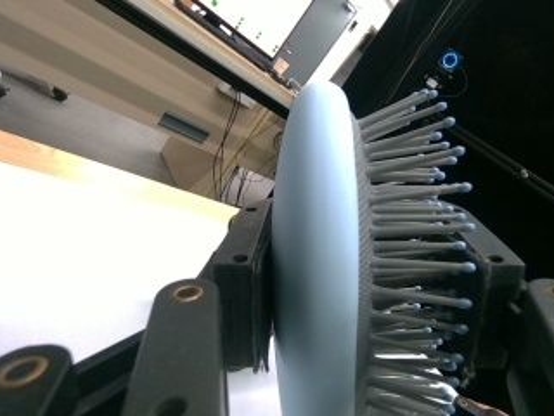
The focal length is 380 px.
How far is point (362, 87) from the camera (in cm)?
148.0
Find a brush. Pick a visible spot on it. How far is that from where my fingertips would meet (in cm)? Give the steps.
Where the fingertips would meet: pixel (342, 232), depth ≈ 11.4 cm
Brush: pixel (367, 229), depth ≈ 8.4 cm
Forward = object depth − fingertip depth = 8.4 − 11.4 = -3.0 cm
Right of the fingertips ≈ 0.3 cm
Down from the fingertips ≈ -0.3 cm
Straight-line distance = √(forward² + right² + down²) = √((-3.0)² + 0.3² + (-0.3)²) = 3.0 cm
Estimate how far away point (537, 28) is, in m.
1.273
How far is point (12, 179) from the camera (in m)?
0.316
